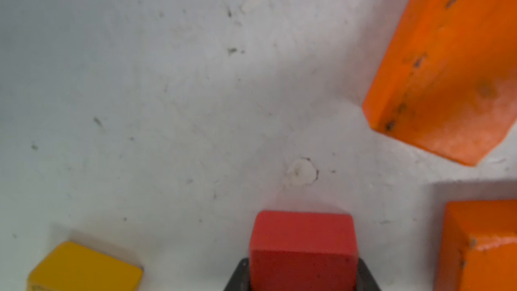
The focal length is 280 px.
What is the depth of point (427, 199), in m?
0.08
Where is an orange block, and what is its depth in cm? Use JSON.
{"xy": [509, 252], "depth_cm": 7.3}
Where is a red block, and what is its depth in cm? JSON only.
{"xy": [302, 245], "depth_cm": 7.7}
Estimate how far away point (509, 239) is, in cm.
7.2
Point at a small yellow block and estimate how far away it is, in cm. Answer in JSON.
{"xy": [82, 285], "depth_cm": 8.8}
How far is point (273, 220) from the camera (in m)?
0.08
